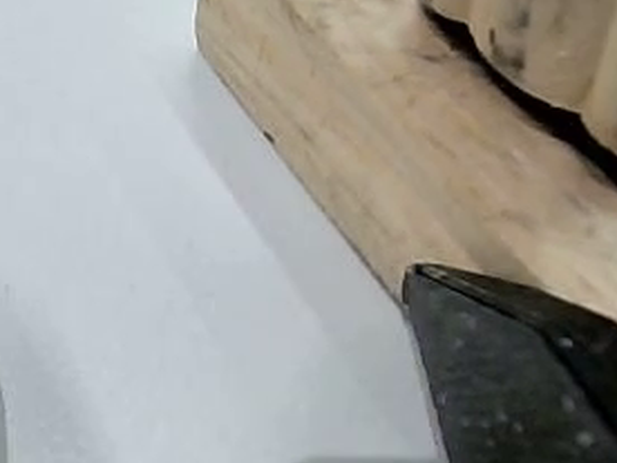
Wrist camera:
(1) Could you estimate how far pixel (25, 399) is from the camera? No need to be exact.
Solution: About 10 cm
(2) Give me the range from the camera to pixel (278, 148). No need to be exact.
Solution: About 13 cm
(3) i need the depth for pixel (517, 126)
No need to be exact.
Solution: About 10 cm
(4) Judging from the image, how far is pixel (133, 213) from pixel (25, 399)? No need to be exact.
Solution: About 4 cm
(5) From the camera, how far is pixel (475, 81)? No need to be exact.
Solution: About 11 cm
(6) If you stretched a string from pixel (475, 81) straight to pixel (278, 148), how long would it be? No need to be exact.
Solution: About 4 cm
